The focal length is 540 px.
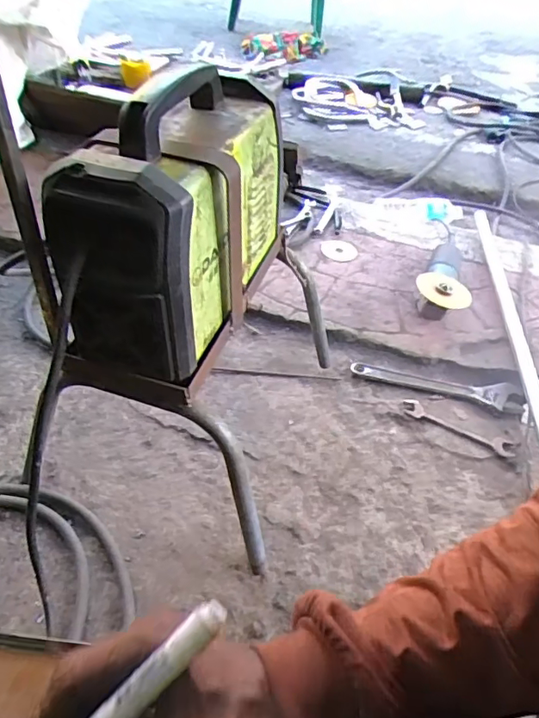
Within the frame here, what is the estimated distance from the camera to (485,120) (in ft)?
6.57

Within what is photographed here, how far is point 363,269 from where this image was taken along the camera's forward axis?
109.0cm

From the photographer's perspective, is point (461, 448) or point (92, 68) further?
point (92, 68)

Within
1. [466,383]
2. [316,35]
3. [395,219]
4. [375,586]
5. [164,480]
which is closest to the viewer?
[375,586]

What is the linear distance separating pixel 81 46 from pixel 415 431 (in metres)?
1.85

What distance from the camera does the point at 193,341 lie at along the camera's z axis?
19.60 inches

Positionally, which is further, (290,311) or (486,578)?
(290,311)

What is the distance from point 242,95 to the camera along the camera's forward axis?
1.802 feet

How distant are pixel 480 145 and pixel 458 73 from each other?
30.30 inches

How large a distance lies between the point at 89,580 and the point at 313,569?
0.862ft

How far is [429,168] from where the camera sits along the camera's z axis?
5.656 feet

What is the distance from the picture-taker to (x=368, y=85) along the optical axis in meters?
2.07

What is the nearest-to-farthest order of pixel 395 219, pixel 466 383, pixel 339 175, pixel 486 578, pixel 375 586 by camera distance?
1. pixel 486 578
2. pixel 375 586
3. pixel 466 383
4. pixel 395 219
5. pixel 339 175

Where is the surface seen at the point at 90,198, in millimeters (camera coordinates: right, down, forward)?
(-134, -120, 401)

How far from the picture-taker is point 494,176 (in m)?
1.72

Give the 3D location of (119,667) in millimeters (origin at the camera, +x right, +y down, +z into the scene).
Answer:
(-70, 145, 251)

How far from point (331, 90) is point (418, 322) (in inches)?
52.48

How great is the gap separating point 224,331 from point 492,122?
1862 millimetres

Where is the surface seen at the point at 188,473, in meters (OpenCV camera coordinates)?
(-0.111, 0.157, 0.739)

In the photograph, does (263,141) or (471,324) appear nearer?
(263,141)

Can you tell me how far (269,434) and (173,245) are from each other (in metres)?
0.43

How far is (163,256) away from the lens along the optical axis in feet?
1.37

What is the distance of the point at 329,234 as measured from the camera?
116.0 centimetres
